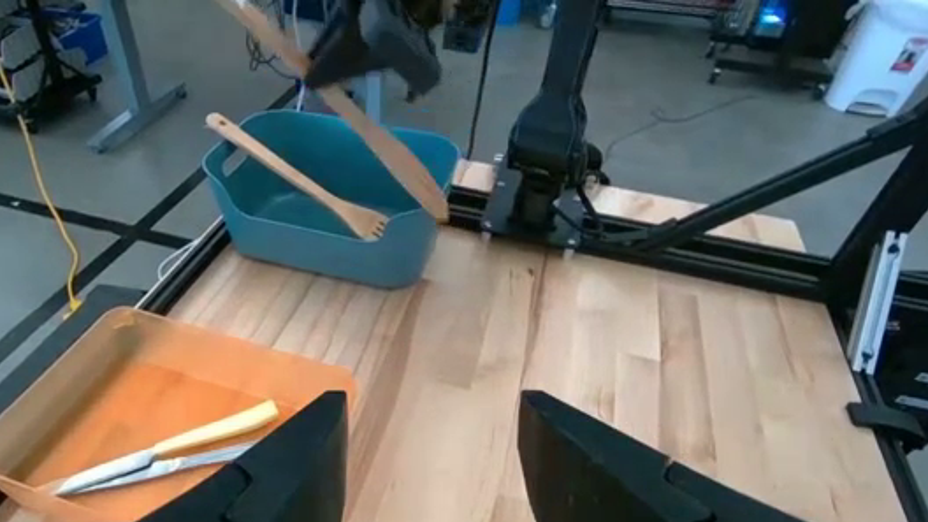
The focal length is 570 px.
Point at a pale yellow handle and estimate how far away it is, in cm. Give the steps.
Position in the image: (252, 419)
Opposite edges: (154, 455), (276, 409)
Apparent span = √((276 − 154)² + (455 − 409)²) = 130 px
Actual span ≈ 11.0 cm
Depth = focal length × actual span / apparent span = 570 × 11.0 / 130 = 48.2 cm
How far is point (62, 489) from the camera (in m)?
0.465
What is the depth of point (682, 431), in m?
0.537
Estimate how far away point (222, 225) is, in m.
0.718
